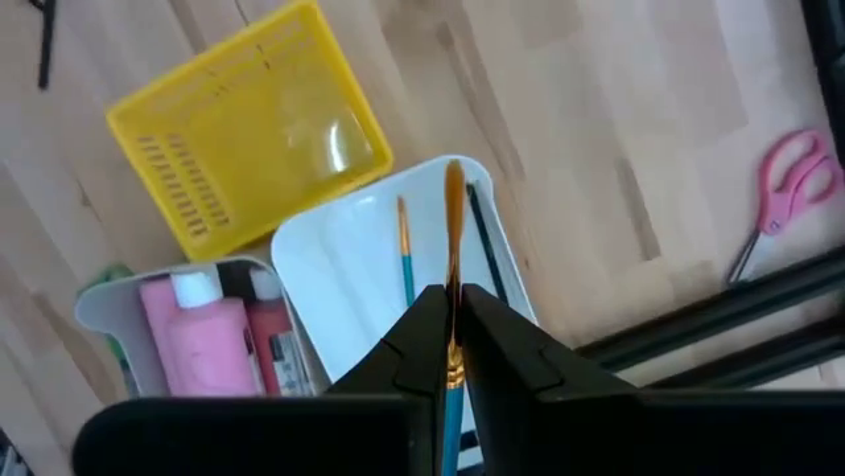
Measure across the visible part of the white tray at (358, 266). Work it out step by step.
Physical span: about 16.1 cm
Edges: (292, 303), (506, 234)
Span in pixels = sqrt((506 - 292)^2 + (303 - 234)^2) = 225 px
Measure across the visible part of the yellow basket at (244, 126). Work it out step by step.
Physical span: about 15.4 cm
Edges: (146, 188), (356, 78)
Span in pixels = sqrt((356 - 146)^2 + (188 - 78)^2) = 237 px
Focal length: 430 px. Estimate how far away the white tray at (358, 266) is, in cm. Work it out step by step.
Depth = focal length * physical span / span in pixels = 430 * 16.1 / 225 = 30.8 cm
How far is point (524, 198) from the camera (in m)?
0.325
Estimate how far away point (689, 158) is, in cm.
31.6
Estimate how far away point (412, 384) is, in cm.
6.2
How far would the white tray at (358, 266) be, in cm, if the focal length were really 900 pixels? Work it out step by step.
Depth = focal length * physical span / span in pixels = 900 * 16.1 / 225 = 64.4 cm
